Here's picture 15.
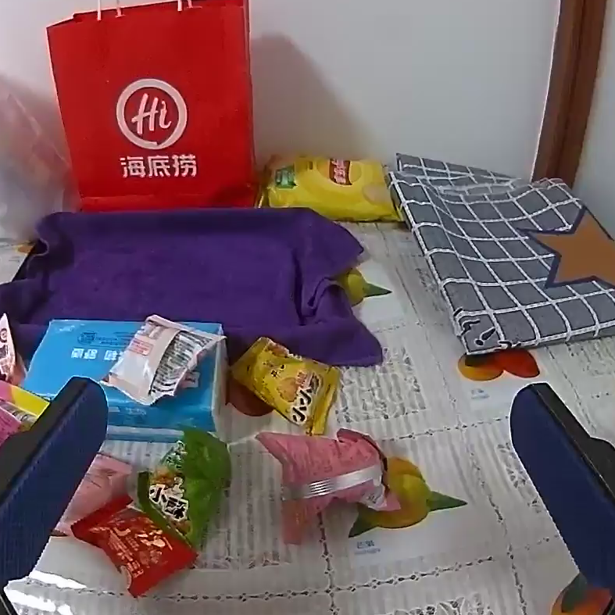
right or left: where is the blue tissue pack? left
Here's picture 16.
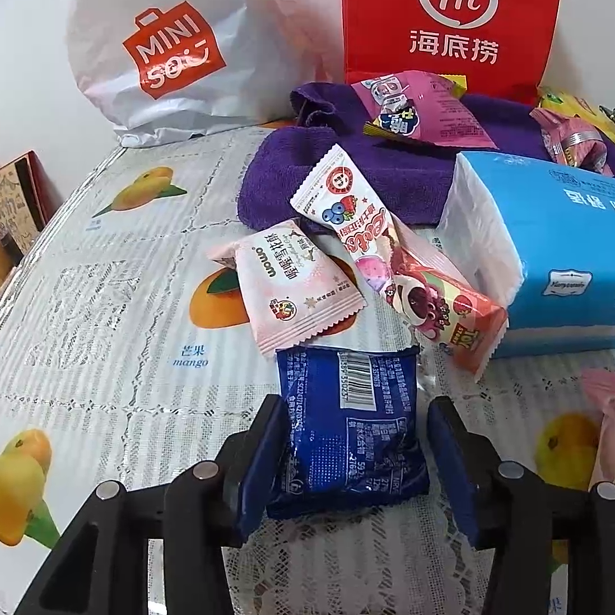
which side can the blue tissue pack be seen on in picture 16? right
